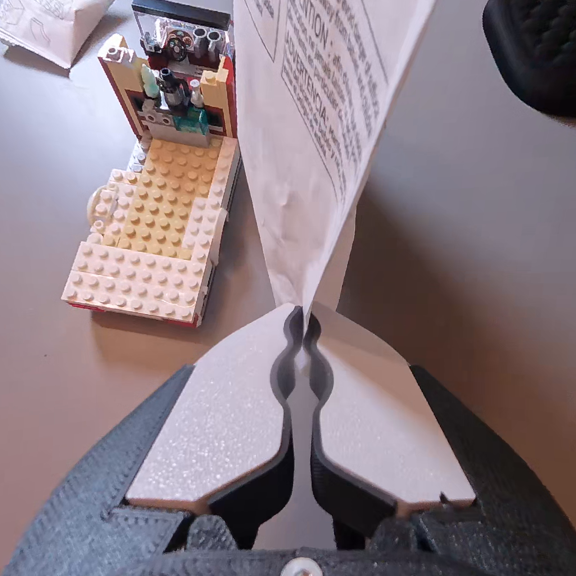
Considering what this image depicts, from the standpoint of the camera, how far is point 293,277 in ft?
0.40

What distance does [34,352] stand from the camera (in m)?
0.20

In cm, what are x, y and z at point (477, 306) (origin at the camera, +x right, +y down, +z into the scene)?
(11.6, 1.3, 21.3)

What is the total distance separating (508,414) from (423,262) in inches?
3.95

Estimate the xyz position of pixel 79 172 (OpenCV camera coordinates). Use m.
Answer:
(-0.125, -0.067, 0.239)

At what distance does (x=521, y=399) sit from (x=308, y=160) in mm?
185

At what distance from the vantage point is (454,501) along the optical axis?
0.191 ft

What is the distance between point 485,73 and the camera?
0.932 feet

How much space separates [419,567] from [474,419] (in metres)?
0.04

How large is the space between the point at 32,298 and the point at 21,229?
0.04 meters

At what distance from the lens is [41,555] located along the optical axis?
5.3 cm

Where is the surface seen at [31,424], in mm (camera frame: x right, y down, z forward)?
(-128, 70, 181)

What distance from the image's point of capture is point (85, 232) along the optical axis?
224 millimetres

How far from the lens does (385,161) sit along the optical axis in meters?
0.25

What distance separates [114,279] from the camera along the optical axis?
0.19 meters

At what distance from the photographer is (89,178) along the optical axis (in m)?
0.24
